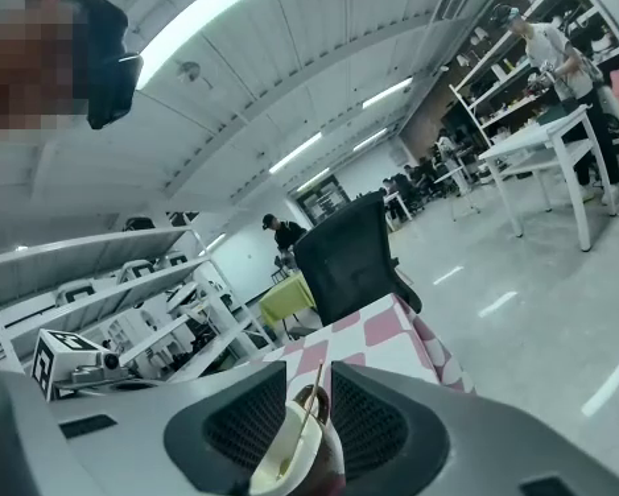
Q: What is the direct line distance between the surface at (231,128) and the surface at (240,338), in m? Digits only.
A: 2.88
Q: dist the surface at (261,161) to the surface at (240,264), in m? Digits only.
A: 2.54
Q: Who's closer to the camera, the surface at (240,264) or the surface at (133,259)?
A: surface at (133,259)
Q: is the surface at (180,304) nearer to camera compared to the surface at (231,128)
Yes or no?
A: Yes.
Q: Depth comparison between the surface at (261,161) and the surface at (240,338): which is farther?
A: surface at (261,161)
